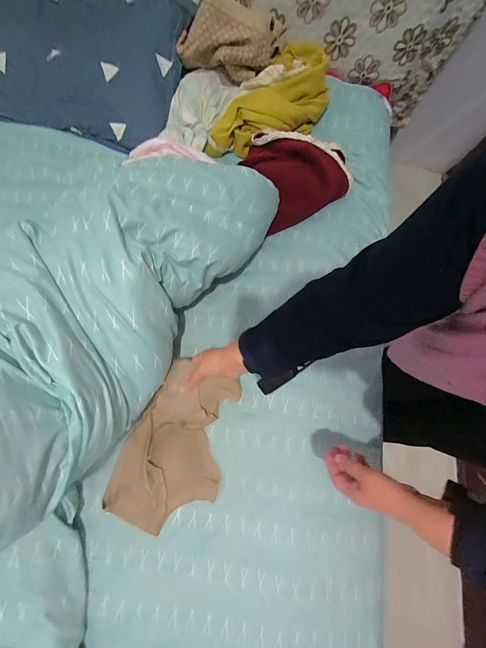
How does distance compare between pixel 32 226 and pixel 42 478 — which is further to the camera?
pixel 32 226

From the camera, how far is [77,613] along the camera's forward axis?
1.808 ft

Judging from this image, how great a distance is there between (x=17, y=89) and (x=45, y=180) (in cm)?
28.8

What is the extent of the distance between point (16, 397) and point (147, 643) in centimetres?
54.9

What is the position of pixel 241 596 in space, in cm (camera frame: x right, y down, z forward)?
(-0.4, 53.9, 58.9)

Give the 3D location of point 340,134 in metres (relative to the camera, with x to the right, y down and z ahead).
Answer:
(0.314, -0.611, 0.961)

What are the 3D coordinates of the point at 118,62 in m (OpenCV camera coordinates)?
(-0.347, -0.726, 0.820)

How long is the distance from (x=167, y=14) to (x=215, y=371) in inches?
38.53

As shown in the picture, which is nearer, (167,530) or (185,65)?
(167,530)

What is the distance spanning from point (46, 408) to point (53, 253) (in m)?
0.26

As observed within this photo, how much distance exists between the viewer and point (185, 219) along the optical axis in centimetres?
56.8

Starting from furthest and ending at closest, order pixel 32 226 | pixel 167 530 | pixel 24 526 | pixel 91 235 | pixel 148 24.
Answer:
pixel 148 24 → pixel 167 530 → pixel 32 226 → pixel 91 235 → pixel 24 526

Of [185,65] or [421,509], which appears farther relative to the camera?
[185,65]

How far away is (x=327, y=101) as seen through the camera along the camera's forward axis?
0.90 metres

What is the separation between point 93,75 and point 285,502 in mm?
1203

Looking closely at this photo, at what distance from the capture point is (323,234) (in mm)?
809

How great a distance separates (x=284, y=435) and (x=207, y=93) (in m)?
0.96

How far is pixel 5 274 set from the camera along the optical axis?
470mm

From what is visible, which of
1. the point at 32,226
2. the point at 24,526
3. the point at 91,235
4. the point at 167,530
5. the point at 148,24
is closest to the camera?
the point at 24,526

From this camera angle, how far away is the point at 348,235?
0.82 meters

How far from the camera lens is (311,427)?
673 mm

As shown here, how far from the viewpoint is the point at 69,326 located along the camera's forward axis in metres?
0.48

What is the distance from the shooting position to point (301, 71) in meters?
0.81
